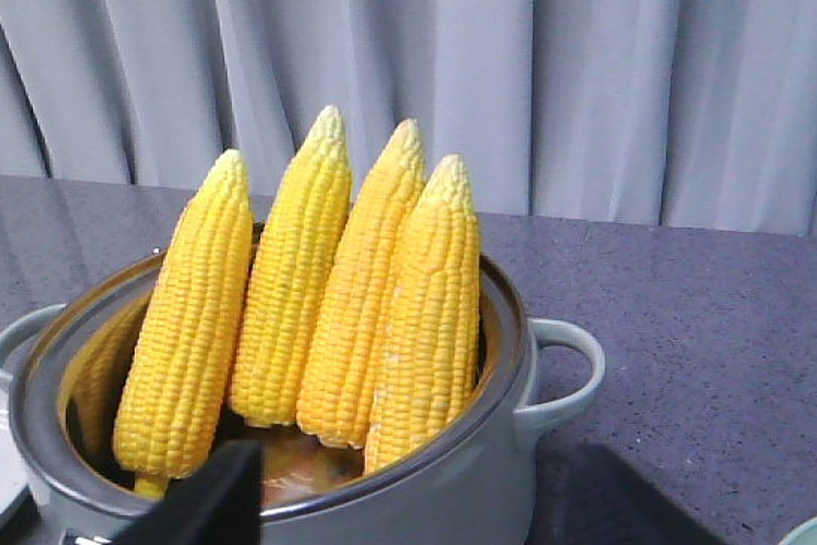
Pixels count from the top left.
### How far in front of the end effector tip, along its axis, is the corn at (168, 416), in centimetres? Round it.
23 centimetres

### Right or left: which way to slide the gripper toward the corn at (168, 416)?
Left

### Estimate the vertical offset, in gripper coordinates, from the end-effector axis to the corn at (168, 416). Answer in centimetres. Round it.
11 centimetres down

